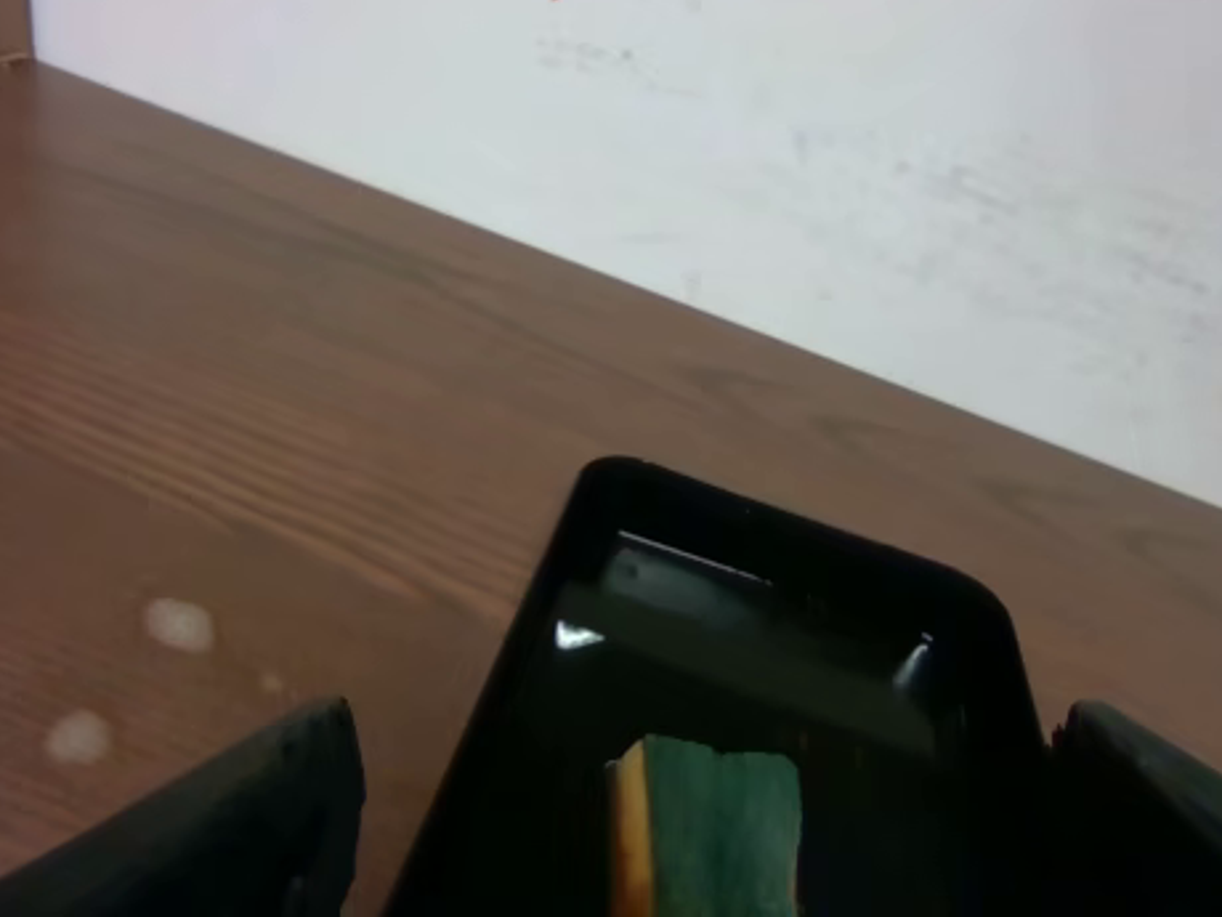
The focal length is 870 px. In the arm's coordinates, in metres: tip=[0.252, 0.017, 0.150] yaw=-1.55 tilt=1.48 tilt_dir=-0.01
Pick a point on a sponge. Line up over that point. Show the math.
Sponge: pixel (707, 825)
Spot straight below the gripper: below the picture
Gap right in the picture ≈ 0.047 m
Gap up in the picture ≈ 0.085 m
Picture right, in the arm's axes = (cos(yaw), sin(yaw)) = (cos(-1.55), sin(-1.55)) = (0.021, -1.000)
Picture up, in the arm's axes = (-sin(yaw), cos(yaw)) = (1.000, 0.021)
Move = gap right * picture right + gap up * picture up = 0.047 * (0.021, -1.000) + 0.085 * (1.000, 0.021) = (0.086, -0.045) m
New position = tip + move = (0.252, 0.017) + (0.086, -0.045) = (0.338, -0.028) m
Distance to move = sqrt(0.086^2 + (-0.045)^2) = 0.097 m
Already lined up (within 0.02 m)? 0.097 >= 0.02, so no
